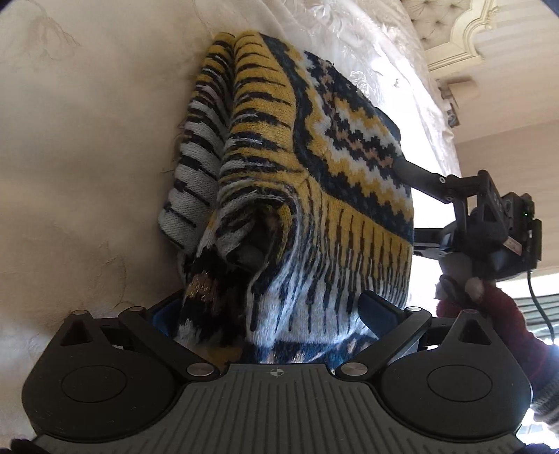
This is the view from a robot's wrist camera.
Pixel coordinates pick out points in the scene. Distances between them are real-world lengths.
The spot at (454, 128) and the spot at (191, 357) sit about 2608 millimeters from each other.
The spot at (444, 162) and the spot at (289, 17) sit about 858 millimeters from each other.
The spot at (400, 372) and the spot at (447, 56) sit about 2050 millimeters from each other.
